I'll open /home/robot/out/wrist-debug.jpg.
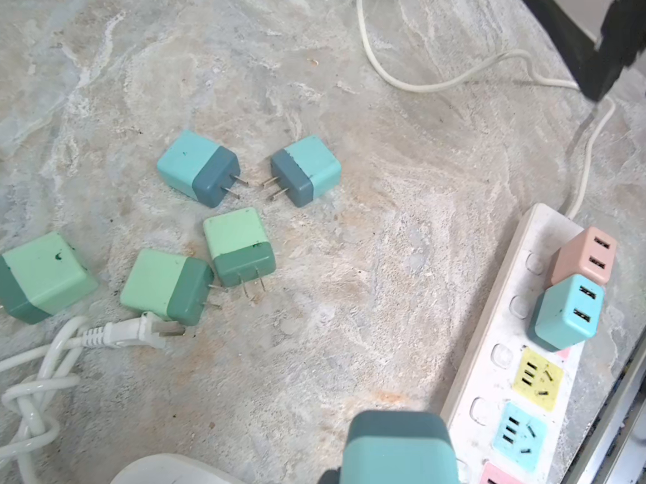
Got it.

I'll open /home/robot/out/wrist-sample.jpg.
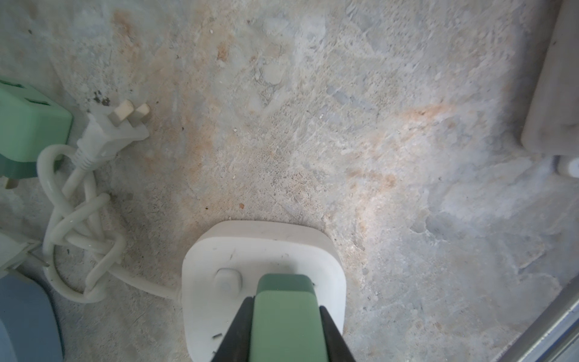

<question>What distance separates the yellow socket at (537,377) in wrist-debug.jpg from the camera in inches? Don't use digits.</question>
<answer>Ten inches</answer>
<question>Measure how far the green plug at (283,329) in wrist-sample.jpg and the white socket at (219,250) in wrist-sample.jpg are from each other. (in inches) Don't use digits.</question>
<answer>Two inches</answer>
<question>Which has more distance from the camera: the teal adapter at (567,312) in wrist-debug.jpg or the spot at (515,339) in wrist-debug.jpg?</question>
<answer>The spot at (515,339) in wrist-debug.jpg</answer>
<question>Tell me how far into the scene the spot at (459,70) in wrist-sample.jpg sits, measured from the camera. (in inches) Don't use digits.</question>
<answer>Four inches</answer>
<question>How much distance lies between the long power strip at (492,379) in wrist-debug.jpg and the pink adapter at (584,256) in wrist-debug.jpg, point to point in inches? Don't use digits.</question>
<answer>Four inches</answer>
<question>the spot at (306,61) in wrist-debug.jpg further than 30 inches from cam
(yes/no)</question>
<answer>No</answer>
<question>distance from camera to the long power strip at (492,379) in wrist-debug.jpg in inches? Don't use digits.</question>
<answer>Ten inches</answer>
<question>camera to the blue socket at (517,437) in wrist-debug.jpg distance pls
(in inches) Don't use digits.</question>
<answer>Nine inches</answer>
